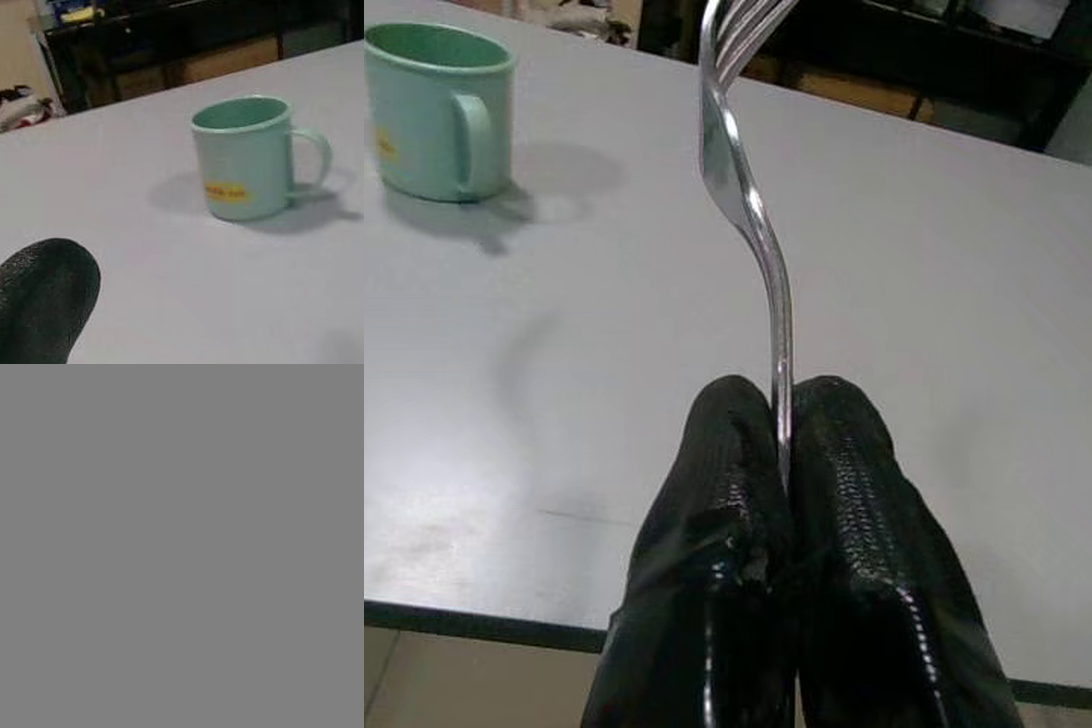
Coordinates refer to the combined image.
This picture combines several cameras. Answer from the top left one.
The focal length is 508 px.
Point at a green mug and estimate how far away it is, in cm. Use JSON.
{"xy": [243, 159], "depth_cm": 35.5}
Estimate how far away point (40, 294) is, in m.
0.078
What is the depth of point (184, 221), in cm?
40.7
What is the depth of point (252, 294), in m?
0.317
